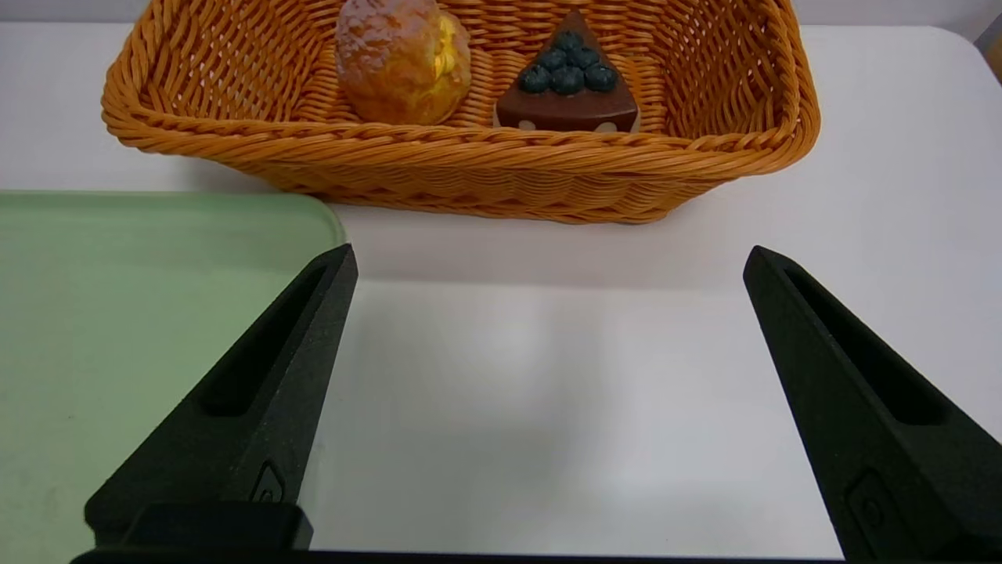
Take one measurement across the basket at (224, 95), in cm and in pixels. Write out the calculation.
Actual size ≈ 28.5 cm
Edge pixels: (103, 111), (818, 111)
Apparent size = 818 - 103 = 715 px
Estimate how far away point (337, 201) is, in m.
0.290
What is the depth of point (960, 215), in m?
0.291
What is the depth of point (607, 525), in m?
0.210
